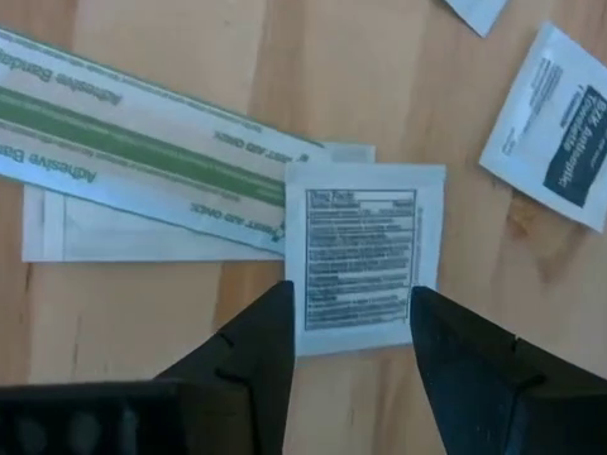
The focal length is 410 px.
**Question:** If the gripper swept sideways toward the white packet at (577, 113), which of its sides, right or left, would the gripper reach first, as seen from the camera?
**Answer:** Left

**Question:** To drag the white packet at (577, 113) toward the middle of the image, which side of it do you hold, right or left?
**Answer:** Left

